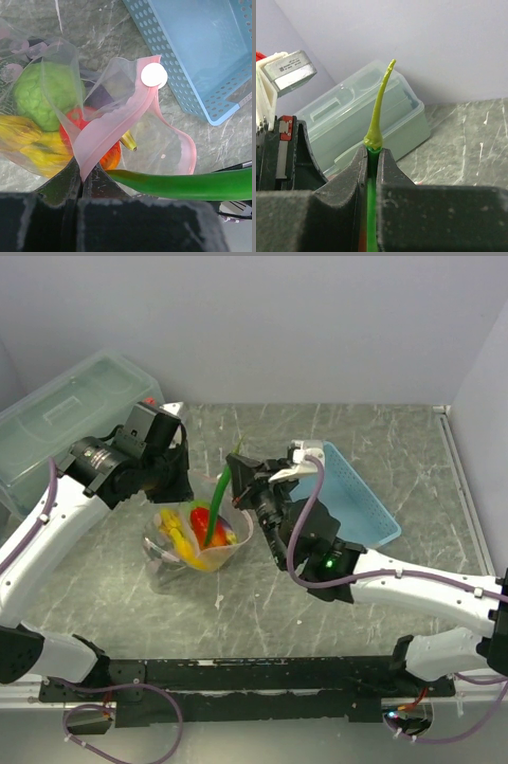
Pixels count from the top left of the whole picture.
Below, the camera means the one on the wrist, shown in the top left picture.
To center on the zipper at (x=111, y=126), the arm must translate right.
In this image, the small white disc at (x=153, y=75) sits on the gripper's right.
Depth-wise, along the approach, the small white disc at (x=153, y=75) lies in front of the fingers by 3.1 centimeters.
